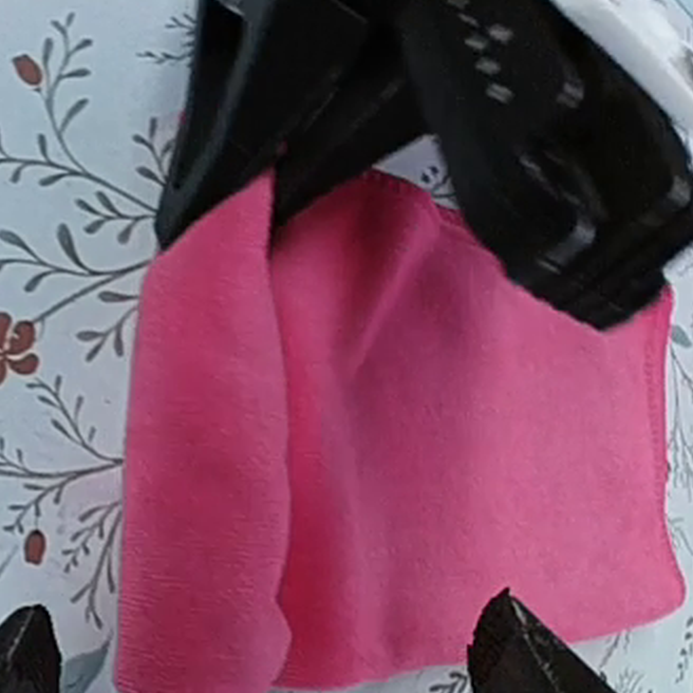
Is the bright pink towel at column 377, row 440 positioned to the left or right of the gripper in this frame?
right

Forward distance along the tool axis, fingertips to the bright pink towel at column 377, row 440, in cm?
9.7cm

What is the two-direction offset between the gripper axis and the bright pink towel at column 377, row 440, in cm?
right: 3.3cm, down: 4.1cm

